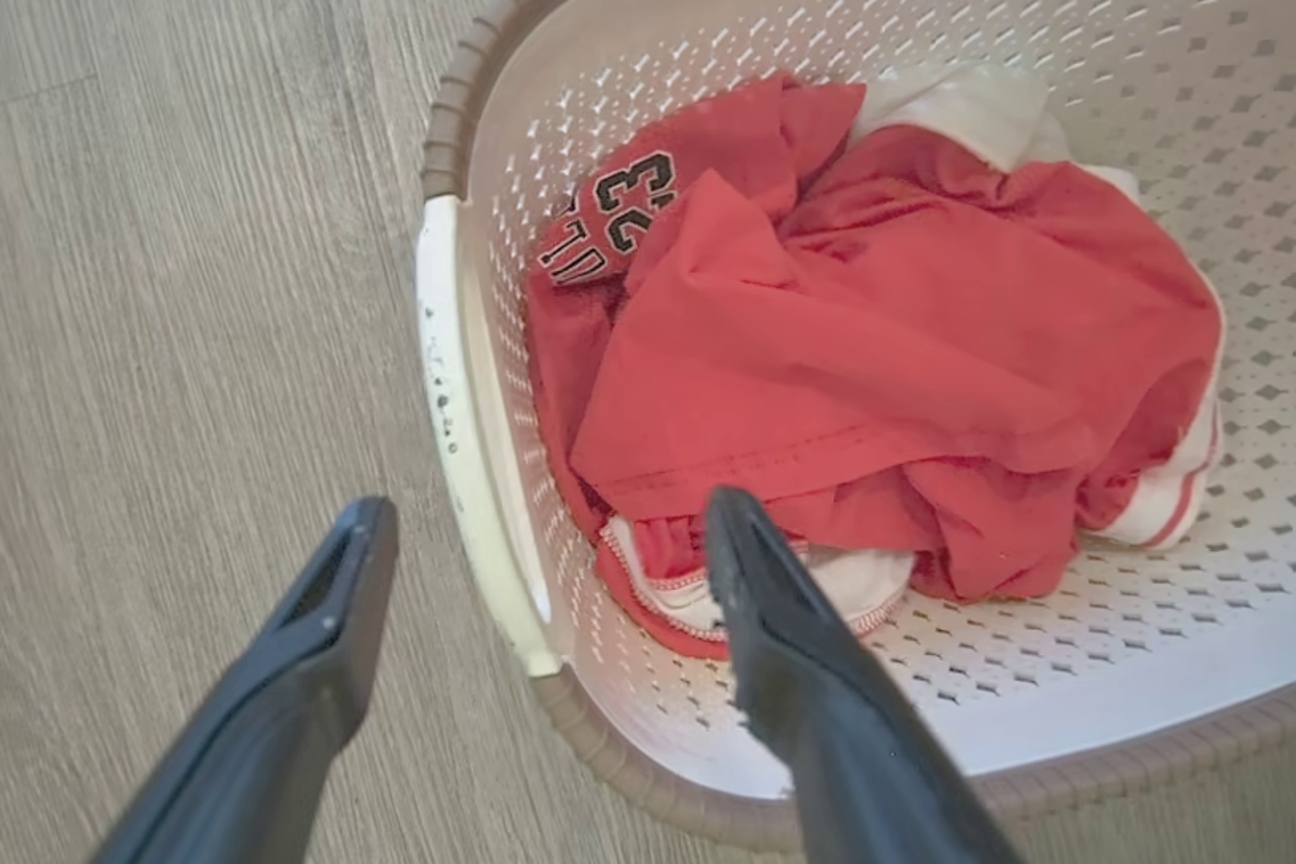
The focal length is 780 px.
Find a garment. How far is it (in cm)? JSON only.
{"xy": [893, 337], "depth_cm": 24.5}
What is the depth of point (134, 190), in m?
0.340
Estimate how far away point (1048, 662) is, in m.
0.233
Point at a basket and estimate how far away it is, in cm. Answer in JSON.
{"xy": [1234, 5], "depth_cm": 23.5}
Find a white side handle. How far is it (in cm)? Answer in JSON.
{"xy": [455, 377], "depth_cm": 17.9}
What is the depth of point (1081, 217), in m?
0.282
